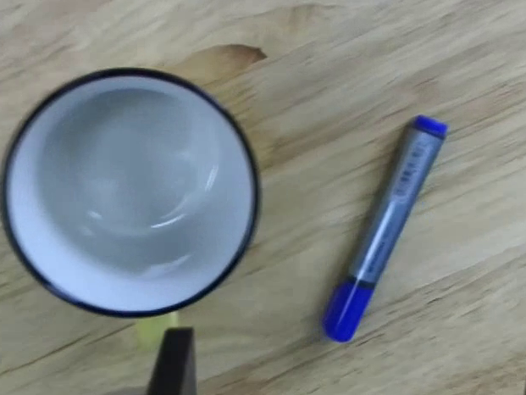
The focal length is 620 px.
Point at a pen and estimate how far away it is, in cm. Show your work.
Pixel: (388, 218)
Opposite edges: (330, 338), (431, 119)
Span in pixels = sqrt((431 - 330)^2 + (338 - 119)^2) = 241 px
Physical span: about 12.8 cm
Depth = focal length * physical span / span in pixels = 620 * 12.8 / 241 = 32.9 cm
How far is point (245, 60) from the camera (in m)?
0.302
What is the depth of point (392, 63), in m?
0.311
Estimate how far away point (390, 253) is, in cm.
33.4
